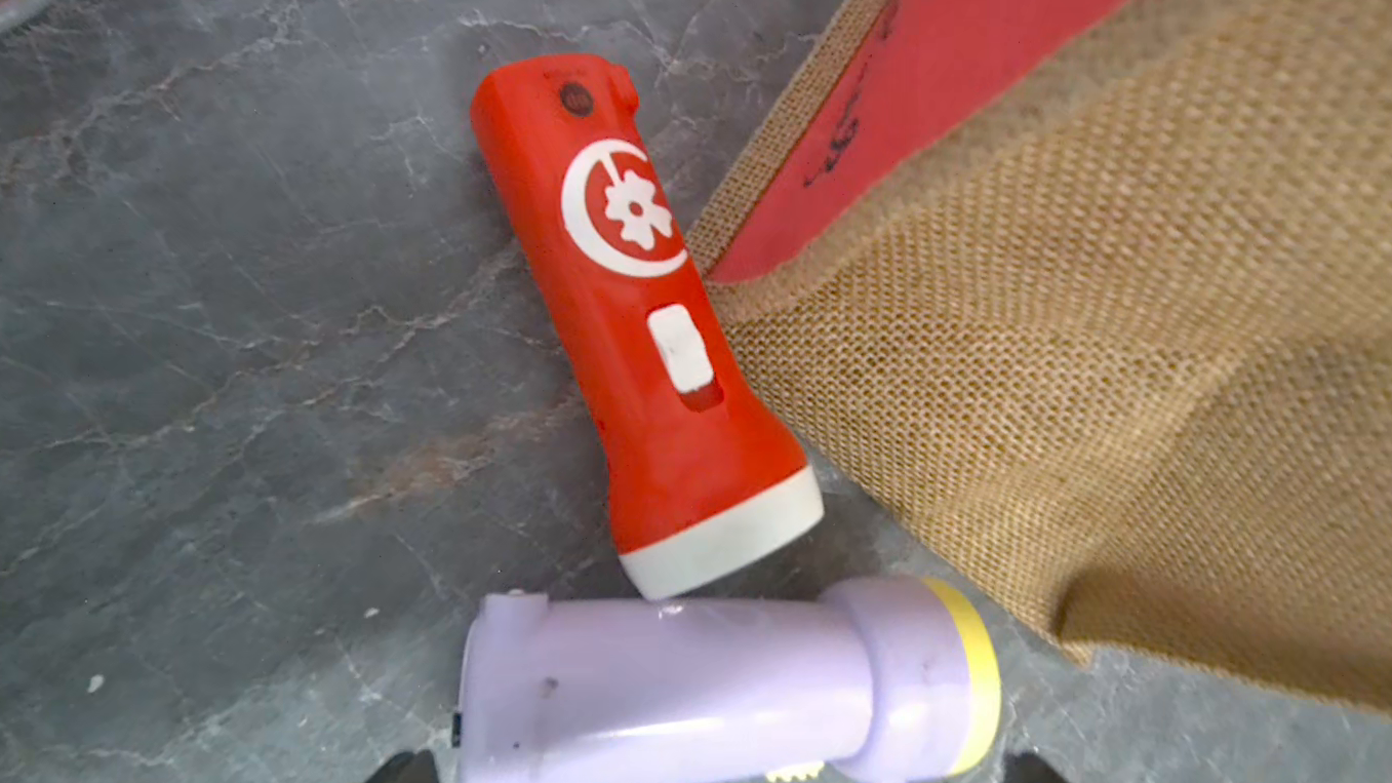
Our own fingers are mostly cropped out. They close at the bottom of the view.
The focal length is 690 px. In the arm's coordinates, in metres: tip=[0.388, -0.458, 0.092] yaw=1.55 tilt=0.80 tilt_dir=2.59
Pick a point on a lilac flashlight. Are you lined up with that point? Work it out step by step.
Lilac flashlight: pixel (611, 698)
Going straight down, the gripper lands at: (611, 706)
Error right in the picture ≈ 0.000 m
Error up in the picture ≈ 0.001 m
Picture right, in the arm's axes = (cos(yaw), sin(yaw)) = (cos(1.55), sin(1.55)) = (0.021, 1.000)
Picture up, in the arm's axes = (-sin(yaw), cos(yaw)) = (-1.000, 0.021)
Move = error right · picture right + error up · picture up = 0.000 · (0.021, 1.000) + 0.001 · (-1.000, 0.021) = (-0.001, 0.000) m
Goal = tip + move = (0.388, -0.458) + (-0.001, 0.000) = (0.387, -0.458) m
Distance to move = √((-0.001)² + 0.000²) = 0.001 m
Lined up (within 0.02 m)? 0.001 < 0.02, so yes
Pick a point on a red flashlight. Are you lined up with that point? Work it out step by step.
Red flashlight: pixel (714, 493)
Going straight down, the gripper lands at: (611, 706)
Error right in the picture ≈ 0.018 m
Error up in the picture ≈ 0.038 m
Picture right, in the arm's axes = (cos(yaw), sin(yaw)) = (cos(1.55), sin(1.55)) = (0.021, 1.000)
Picture up, in the arm's axes = (-sin(yaw), cos(yaw)) = (-1.000, 0.021)
Move = error right · picture right + error up · picture up = 0.018 · (0.021, 1.000) + 0.038 · (-1.000, 0.021) = (-0.038, 0.019) m
Goal = tip + move = (0.388, -0.458) + (-0.038, 0.019) = (0.350, -0.439) m
Distance to move = √((-0.038)² + 0.019²) = 0.042 m
Lined up (within 0.02 m)? 0.042 ≥ 0.02, so no
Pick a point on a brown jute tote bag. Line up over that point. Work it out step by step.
Brown jute tote bag: pixel (1199, 240)
Going straight down, the gripper lands at: (611, 706)
Error right in the picture ≈ 0.075 m
Error up in the picture ≈ 0.076 m
Picture right, in the arm's axes = (cos(yaw), sin(yaw)) = (cos(1.55), sin(1.55)) = (0.021, 1.000)
Picture up, in the arm's axes = (-sin(yaw), cos(yaw)) = (-1.000, 0.021)
Move = error right · picture right + error up · picture up = 0.075 · (0.021, 1.000) + 0.076 · (-1.000, 0.021) = (-0.074, 0.077) m
Goal = tip + move = (0.388, -0.458) + (-0.074, 0.077) = (0.314, -0.381) m
Distance to move = √((-0.074)² + 0.077²) = 0.107 m
Lined up before the move (within 0.02 m)? 0.107 ≥ 0.02, so no
